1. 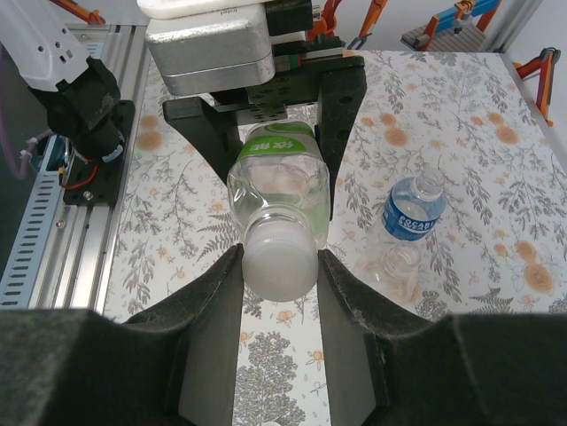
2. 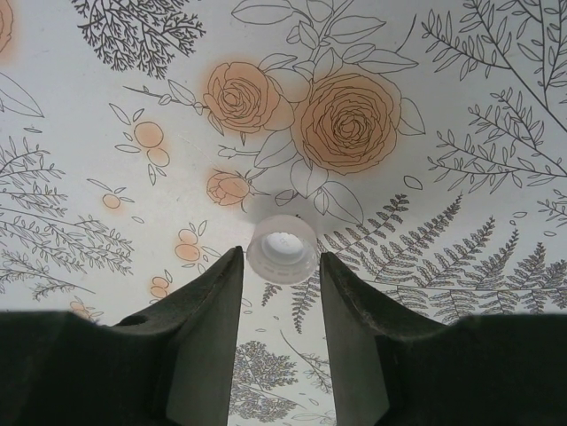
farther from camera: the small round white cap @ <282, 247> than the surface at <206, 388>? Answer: Yes.
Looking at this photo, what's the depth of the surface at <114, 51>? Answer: Approx. 12.7 centimetres.
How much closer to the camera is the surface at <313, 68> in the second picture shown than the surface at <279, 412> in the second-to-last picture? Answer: 25.7 centimetres.
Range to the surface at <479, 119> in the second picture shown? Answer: Approx. 12.4 centimetres.
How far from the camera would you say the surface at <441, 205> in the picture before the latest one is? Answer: Approx. 37.6 centimetres.
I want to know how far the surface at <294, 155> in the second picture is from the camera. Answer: Approx. 14.0 centimetres.
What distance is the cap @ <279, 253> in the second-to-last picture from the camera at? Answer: Approx. 13.7 centimetres.
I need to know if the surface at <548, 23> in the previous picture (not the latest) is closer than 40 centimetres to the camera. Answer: No.
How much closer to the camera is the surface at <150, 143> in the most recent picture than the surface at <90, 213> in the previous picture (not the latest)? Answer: 34.0 centimetres.
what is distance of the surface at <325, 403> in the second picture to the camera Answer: Approx. 23.1 centimetres.
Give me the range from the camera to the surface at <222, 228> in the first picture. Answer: Approx. 48.4 centimetres.
